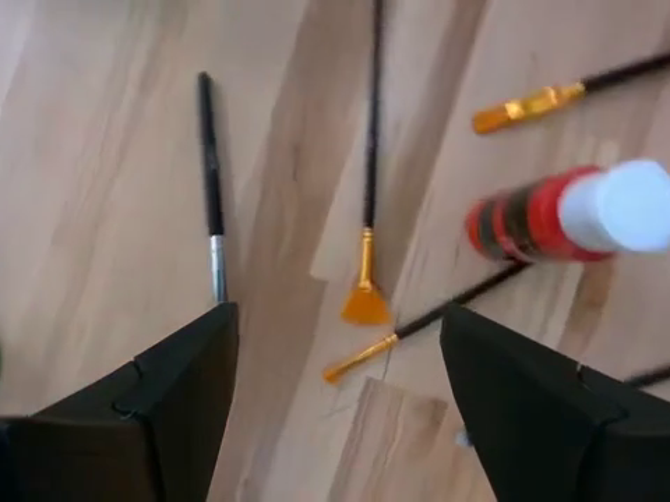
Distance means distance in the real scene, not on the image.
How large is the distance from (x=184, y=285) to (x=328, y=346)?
0.082 metres

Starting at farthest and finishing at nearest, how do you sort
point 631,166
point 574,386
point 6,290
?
point 6,290, point 631,166, point 574,386

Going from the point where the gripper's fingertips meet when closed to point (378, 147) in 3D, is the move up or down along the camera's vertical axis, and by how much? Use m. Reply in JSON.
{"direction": "up", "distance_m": 0.075}

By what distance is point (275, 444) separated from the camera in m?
0.233

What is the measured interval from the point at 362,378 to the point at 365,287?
48 millimetres

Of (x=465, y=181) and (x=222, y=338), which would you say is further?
(x=465, y=181)

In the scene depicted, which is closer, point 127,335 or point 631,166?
point 631,166

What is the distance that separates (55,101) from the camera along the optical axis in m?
0.227

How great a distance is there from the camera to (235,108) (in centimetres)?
23.5

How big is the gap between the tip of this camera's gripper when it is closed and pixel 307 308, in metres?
0.127

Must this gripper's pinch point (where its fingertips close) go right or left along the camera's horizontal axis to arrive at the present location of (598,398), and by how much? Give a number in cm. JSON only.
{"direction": "right", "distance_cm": 3.6}

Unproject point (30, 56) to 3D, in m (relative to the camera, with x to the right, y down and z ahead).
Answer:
(-0.162, -0.104, 0.227)

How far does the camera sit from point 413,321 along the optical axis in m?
0.239

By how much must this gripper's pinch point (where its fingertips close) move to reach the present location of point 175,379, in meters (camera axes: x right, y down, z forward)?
(-0.026, -0.001, -0.043)

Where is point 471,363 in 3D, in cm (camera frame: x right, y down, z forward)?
(2.7, 2.2, 9.1)

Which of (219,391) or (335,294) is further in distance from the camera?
(335,294)

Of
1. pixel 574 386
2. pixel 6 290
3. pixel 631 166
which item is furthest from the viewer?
pixel 6 290

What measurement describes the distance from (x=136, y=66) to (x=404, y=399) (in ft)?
0.740

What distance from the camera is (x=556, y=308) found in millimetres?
245

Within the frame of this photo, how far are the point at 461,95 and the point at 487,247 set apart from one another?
0.274 feet

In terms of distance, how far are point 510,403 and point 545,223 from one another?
10.5 centimetres

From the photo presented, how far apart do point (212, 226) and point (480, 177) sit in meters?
0.142

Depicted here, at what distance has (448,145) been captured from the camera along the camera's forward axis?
24.3cm

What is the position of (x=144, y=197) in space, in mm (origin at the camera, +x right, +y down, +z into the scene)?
(-100, -28, 230)

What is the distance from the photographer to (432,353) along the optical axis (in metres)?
0.240

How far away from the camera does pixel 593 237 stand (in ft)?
0.479

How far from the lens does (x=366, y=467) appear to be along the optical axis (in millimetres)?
237
